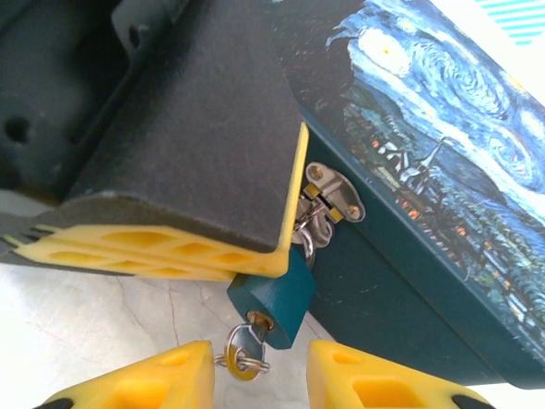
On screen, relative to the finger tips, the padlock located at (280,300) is higher.
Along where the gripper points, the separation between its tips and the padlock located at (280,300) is 1.1 centimetres.
